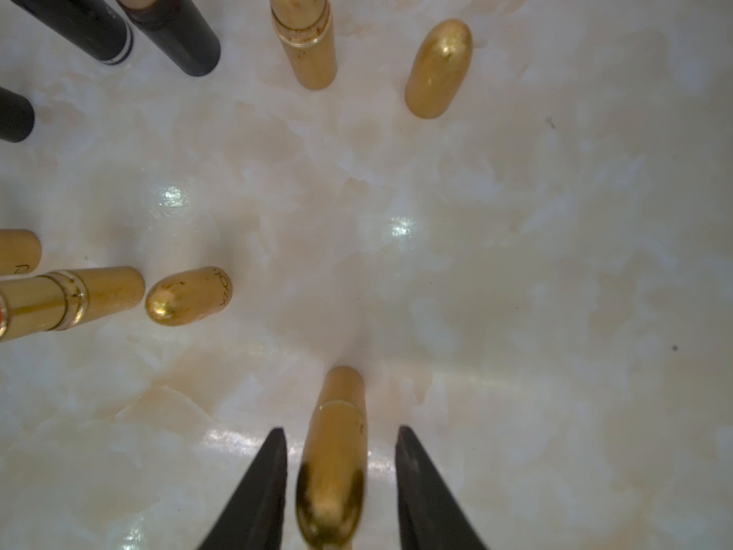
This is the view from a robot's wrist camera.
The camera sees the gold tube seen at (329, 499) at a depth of 74 mm.
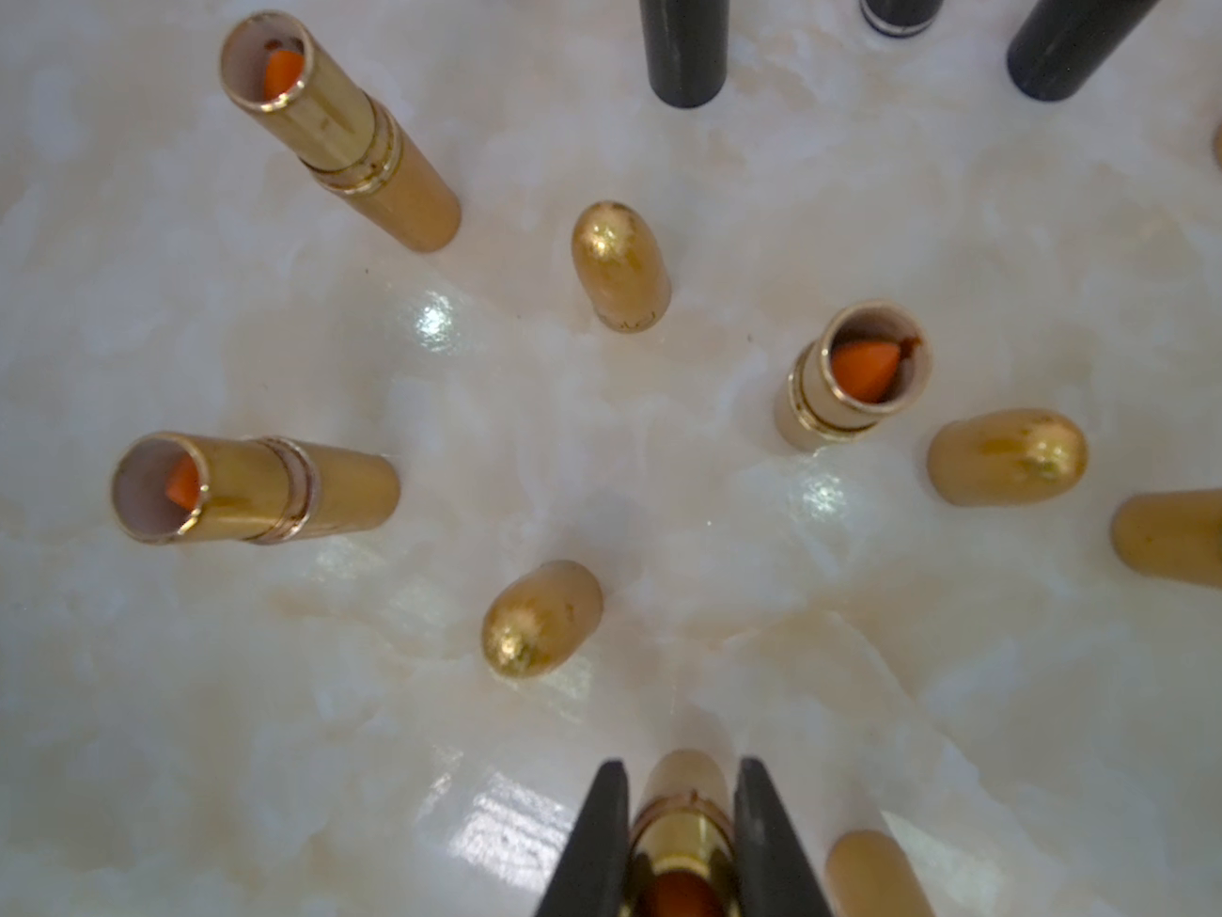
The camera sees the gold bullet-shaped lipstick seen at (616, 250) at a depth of 120 mm.
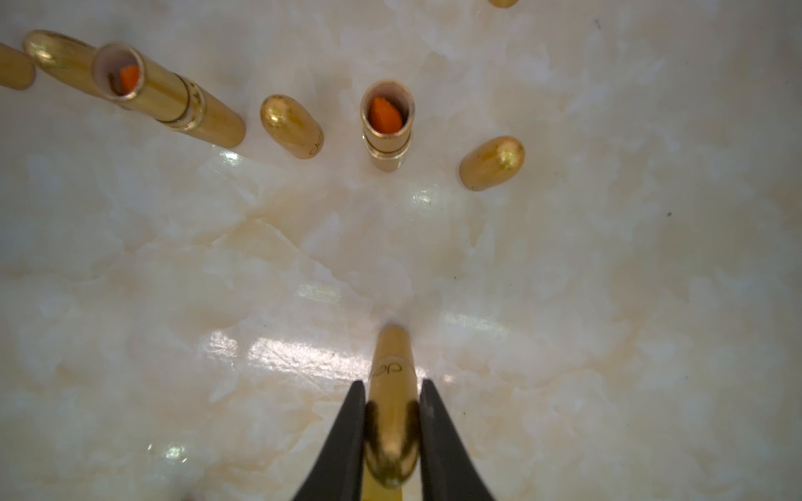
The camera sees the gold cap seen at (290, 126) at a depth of 109 mm.
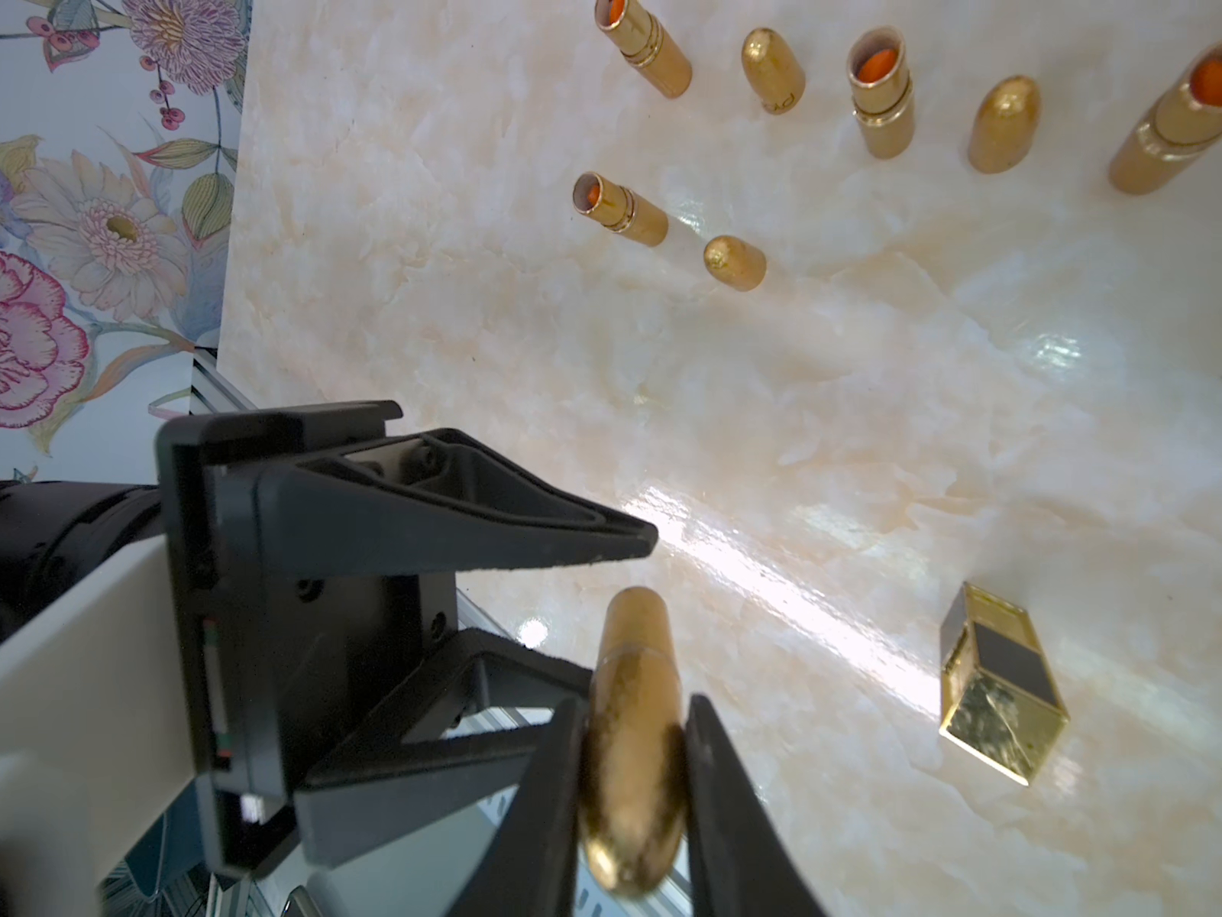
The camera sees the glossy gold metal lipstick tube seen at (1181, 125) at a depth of 134 mm.
